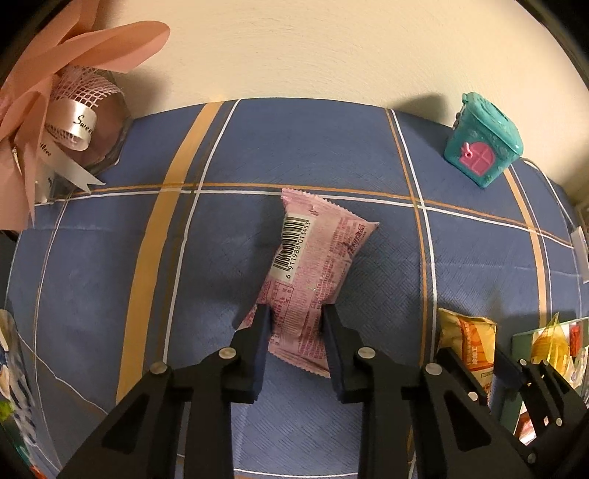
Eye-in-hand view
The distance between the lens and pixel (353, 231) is 13 cm.
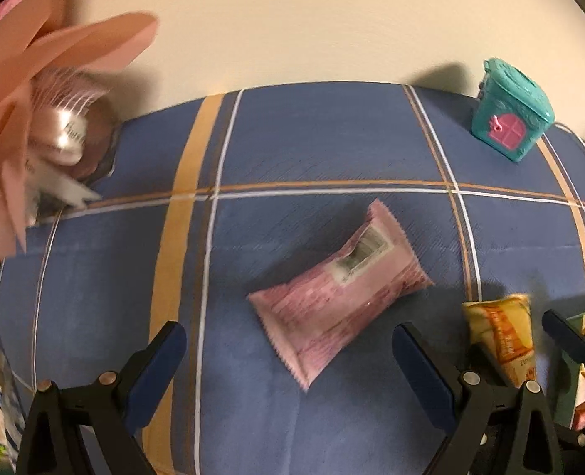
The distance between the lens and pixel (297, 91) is 25 cm.
